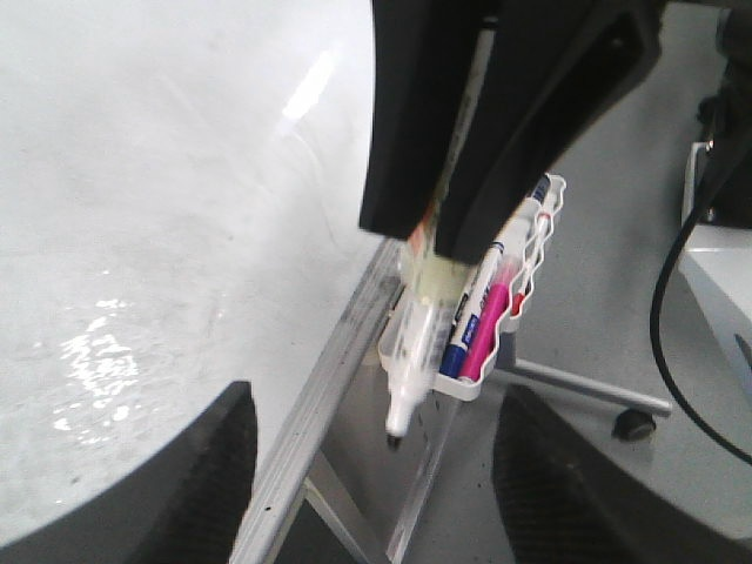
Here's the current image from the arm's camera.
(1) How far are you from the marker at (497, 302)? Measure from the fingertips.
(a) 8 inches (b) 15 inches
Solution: (b)
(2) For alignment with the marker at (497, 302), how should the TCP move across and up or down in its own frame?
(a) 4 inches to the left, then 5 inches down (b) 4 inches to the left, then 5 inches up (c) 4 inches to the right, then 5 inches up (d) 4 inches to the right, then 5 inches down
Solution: (d)
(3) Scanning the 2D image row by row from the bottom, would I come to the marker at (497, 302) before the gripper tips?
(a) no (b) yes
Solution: (a)
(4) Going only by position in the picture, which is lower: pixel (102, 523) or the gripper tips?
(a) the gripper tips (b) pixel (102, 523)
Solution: (b)
